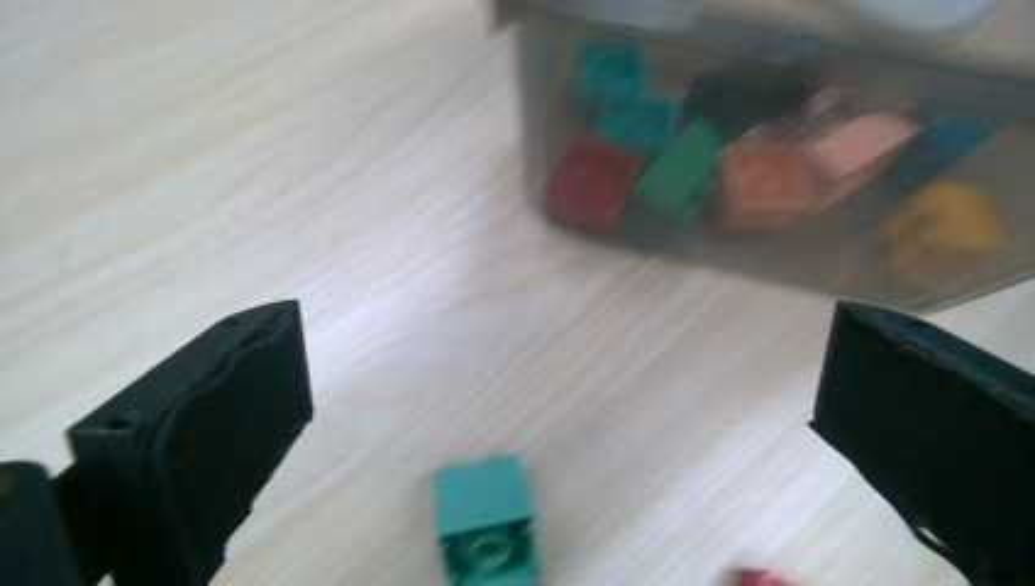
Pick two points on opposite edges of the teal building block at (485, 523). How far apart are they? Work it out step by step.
True size ~ 3.0 cm
Edges: (438, 529), (531, 519)
Apparent size = sqrt((531 - 438)**2 + (529 - 519)**2) = 94 px
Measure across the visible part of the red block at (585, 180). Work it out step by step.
True size ~ 2.8 cm
Edges: (558, 168), (625, 198)
Apparent size = sqrt((625 - 558)**2 + (198 - 168)**2) = 73 px
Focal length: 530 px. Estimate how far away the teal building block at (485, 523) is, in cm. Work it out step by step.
Distance = focal length * true size / apparent size = 530 * 3.0 / 94 = 16.9 cm
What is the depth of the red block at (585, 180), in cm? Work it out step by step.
Distance = focal length * true size / apparent size = 530 * 2.8 / 73 = 20.3 cm
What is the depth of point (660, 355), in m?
0.22
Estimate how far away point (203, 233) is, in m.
0.24
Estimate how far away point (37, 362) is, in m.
0.22
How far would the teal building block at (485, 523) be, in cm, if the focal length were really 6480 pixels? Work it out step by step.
Distance = focal length * true size / apparent size = 6480 * 3.0 / 94 = 206.8 cm
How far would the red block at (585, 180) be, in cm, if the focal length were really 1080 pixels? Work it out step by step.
Distance = focal length * true size / apparent size = 1080 * 2.8 / 73 = 41.4 cm
